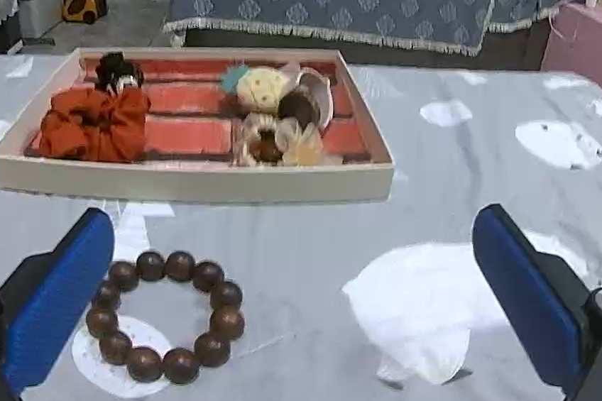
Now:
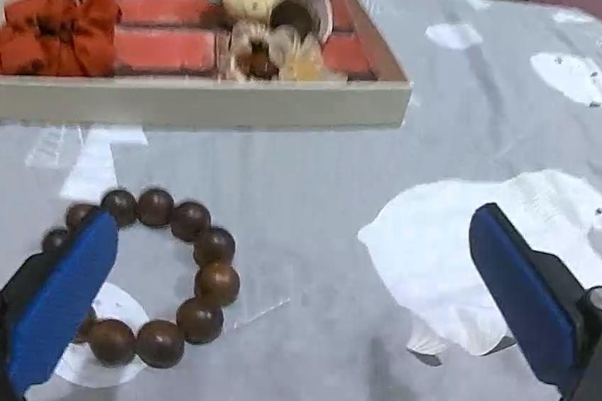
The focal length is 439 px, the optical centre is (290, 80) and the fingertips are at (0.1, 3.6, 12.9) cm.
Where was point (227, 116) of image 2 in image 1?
[240, 192]
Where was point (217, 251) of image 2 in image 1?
[227, 299]
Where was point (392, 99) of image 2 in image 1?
[379, 176]
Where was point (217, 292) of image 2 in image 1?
[226, 329]
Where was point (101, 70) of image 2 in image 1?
[134, 155]
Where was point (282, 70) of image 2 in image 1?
[286, 155]
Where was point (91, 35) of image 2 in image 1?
[126, 126]
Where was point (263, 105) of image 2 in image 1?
[270, 183]
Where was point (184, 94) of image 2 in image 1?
[205, 175]
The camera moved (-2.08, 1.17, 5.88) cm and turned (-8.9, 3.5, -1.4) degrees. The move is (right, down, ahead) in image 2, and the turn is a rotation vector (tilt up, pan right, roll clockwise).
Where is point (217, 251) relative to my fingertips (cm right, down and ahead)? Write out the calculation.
Match in image 1: (227, 299)
Lens distortion: too large to triangulate
Depth by eye ≈ 18.5 cm
Right of the camera ≈ -3.3 cm
Down from the camera ≈ 7.7 cm
From the fingertips = (right, down, depth) - fingertips = (-3.3, 7.7, 18.5) - (0.1, 3.6, 12.9) = (-3.4, 4.1, 5.6) cm
If I closed now, would that point be between the fingertips? no
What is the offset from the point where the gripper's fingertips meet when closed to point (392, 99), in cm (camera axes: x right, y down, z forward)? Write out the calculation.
Match in image 1: (379, 176)
Lens distortion: small
Corrected for the turn = (379, 176) rotated by (8.9, -3.5, 1.4) degrees = (348, 107)
Parallax in x = 348 - 392 = -44 px
Pixels from centre = 348 - 290 = 58 px
Depth = (focal length * move right - pixels from centre * move ahead) / parallax = (439 * (-2.08) - 58 * 5.88) / (-44) = (-913.12 - 341.04) / (-44) = -1254.16 / (-44) = 28.5 cm
Right of the camera = (x - centre x) * depth / focal length = (392 - 290) * 28.5 / 439 = 6.6 cm
Down from the camera = (y - centre y) * depth / focal length = (99 - 80) * 28.5 / 439 = 1.2 cm
From the fingertips = (right, down, depth) - fingertips = (6.6, 1.2, 28.5) - (0.1, 3.6, 12.9) = (6.5, -2.4, 15.6) cm
If I closed now, would that point be between the fingertips? no
